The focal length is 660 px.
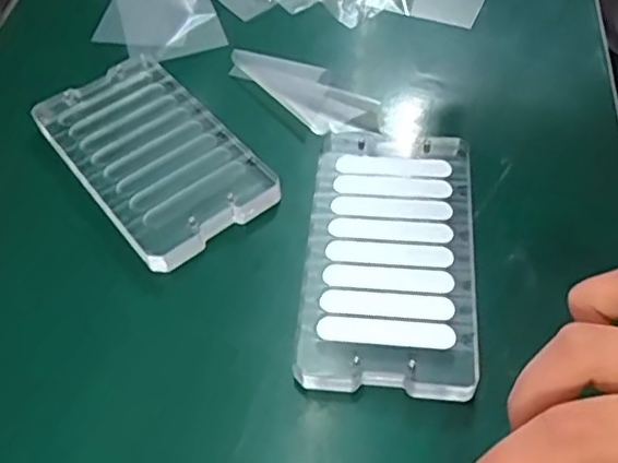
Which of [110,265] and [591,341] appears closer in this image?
[591,341]

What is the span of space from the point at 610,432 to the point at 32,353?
0.219 metres

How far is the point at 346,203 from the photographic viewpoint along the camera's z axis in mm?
287

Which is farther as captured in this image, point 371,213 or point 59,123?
point 59,123

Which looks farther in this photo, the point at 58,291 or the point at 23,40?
the point at 23,40

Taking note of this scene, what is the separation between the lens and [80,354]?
0.273 m

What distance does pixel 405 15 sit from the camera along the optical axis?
378 mm

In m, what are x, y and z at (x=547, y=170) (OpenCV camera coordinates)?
(0.113, -0.029, 0.311)

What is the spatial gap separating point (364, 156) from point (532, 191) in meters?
0.079

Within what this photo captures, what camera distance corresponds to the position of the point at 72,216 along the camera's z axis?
0.303 metres

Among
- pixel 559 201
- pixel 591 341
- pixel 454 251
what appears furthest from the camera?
pixel 559 201

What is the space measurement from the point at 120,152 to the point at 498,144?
181 millimetres

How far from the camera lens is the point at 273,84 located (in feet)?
1.140

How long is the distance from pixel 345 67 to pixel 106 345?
0.189 metres

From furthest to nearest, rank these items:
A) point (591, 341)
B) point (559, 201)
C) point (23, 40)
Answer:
1. point (23, 40)
2. point (559, 201)
3. point (591, 341)

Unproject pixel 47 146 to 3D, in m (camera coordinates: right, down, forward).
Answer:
(-0.129, -0.042, 0.325)

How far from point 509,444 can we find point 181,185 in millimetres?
183

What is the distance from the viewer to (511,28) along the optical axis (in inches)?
14.52

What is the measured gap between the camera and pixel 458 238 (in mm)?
274

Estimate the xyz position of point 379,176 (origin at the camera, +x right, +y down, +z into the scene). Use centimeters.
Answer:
(3.2, -2.5, 29.6)

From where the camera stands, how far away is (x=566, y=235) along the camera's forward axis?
11.35 inches

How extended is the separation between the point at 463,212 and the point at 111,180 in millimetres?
159

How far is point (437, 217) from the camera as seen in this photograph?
0.919 ft
